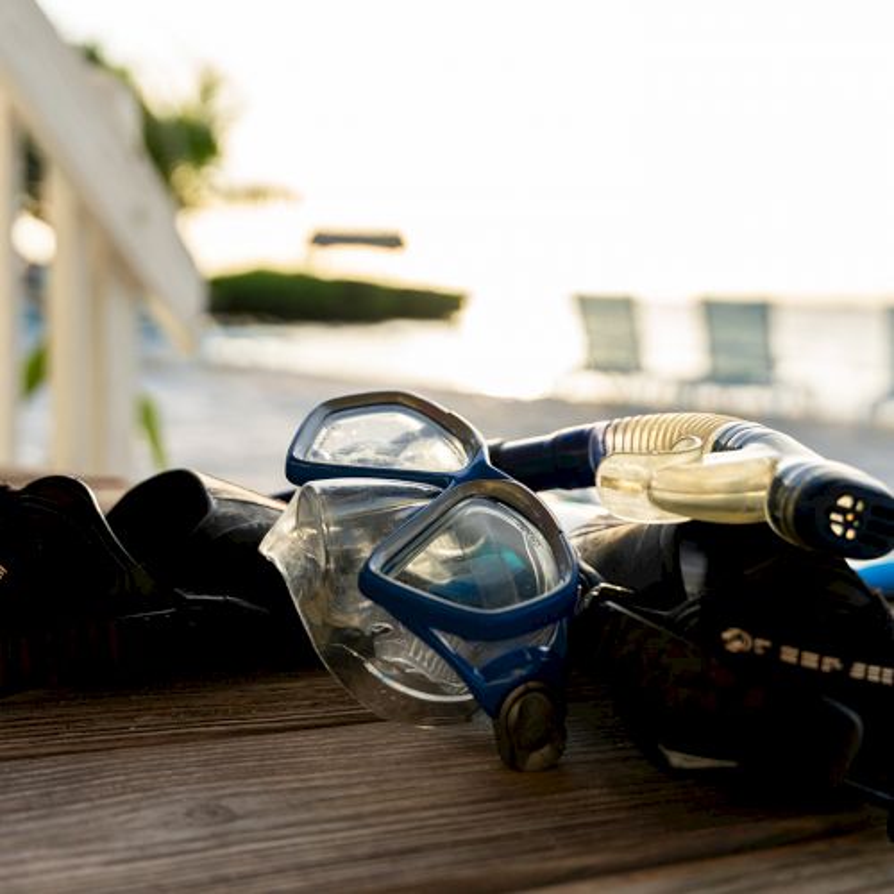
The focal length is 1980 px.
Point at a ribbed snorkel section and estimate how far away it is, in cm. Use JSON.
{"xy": [660, 431], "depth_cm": 97.4}
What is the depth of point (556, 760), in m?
0.89
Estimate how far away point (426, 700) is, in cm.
91.1
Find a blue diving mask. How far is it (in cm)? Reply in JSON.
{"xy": [426, 571], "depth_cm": 85.4}
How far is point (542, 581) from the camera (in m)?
0.87
